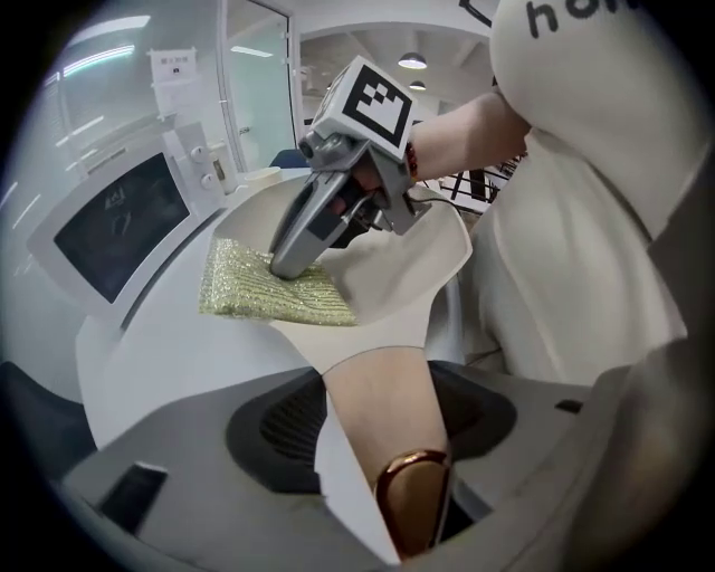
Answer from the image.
> what is distance of the point at column 317, row 388 to the camera
Measure in m. Just the number.
0.089
> what is distance of the pan handle at column 380, row 413 to the camera
Measure in m. Just the number.
0.080
> what is distance of the point at column 268, row 137 to the camera
Measure in m. Just the number.
1.244
> what is distance of the point at column 346, row 127 to the camera
Measure in m. Just the number.
0.087
> what is distance of the point at column 354, row 143 to the camera
Measure in m. Just the number.
0.101
> what is distance of the point at column 298, row 155 to the camera
Measure in m. Just the number.
0.639
> I need the actual distance from the point at column 317, row 388 to the pan handle at column 380, row 413, not the on-screen one. Measure in m. Just the number.
0.040
> Which is the more faraway one, the point at column 416, row 352 or the point at column 299, row 390?
point at column 416, row 352
